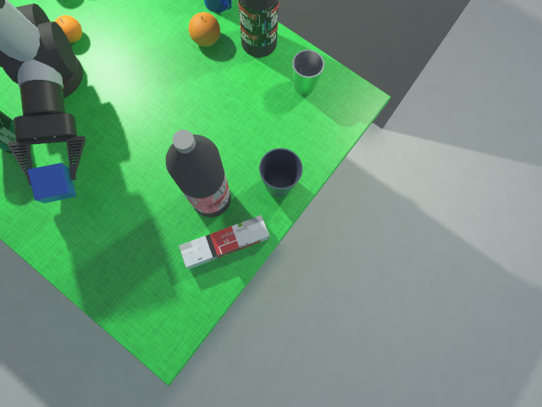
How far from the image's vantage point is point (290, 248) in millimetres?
1568

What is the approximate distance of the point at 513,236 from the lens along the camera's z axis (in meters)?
1.601

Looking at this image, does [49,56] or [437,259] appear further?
[437,259]

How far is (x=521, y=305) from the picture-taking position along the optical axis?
1530 mm

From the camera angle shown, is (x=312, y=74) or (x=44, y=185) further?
(x=312, y=74)

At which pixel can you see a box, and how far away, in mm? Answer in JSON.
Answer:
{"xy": [223, 242], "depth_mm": 784}

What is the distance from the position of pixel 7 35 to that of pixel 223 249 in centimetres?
54.1

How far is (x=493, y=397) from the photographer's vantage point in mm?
1442

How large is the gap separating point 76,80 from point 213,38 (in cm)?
33.3

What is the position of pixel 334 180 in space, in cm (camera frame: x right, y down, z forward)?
(27.1, -10.0, 164.7)

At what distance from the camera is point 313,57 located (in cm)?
85.5

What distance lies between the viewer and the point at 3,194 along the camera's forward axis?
2.748 ft

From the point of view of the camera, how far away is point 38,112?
0.730 metres

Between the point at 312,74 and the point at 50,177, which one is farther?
the point at 312,74

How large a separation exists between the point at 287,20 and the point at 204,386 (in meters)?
1.447

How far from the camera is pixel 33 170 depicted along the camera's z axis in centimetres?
72.0

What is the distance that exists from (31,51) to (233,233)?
1.678 ft

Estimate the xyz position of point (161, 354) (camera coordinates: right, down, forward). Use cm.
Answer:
(-21.8, 29.9, 76.2)

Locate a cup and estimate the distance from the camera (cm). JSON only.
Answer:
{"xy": [306, 67], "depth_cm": 89.0}
